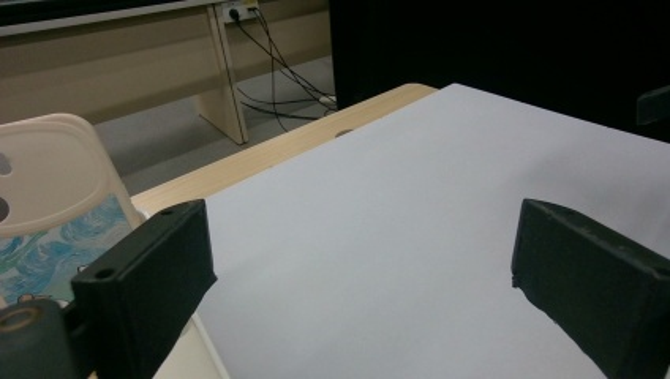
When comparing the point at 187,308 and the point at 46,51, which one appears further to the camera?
the point at 46,51

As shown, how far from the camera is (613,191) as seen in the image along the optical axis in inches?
14.72

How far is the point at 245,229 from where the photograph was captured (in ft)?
1.161

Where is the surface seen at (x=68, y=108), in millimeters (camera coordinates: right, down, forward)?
(-998, -309, 1277)

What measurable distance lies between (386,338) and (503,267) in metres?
0.128

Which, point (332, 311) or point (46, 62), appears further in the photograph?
point (46, 62)

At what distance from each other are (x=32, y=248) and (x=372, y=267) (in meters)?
0.241

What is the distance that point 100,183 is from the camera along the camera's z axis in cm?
20.7

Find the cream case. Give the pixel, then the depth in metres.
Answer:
[49,168], 0.194 metres

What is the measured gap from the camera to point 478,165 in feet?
1.400

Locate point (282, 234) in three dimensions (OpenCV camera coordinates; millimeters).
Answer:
(-53, 45, 348)

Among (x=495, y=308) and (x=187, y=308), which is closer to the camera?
(x=187, y=308)

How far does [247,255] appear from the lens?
327 mm

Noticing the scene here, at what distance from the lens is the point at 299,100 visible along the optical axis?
2.187m

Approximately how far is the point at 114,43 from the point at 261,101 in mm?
971

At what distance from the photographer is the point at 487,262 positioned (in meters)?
0.308

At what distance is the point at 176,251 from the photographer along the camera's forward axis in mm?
77

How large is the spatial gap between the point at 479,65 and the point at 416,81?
0.287 metres
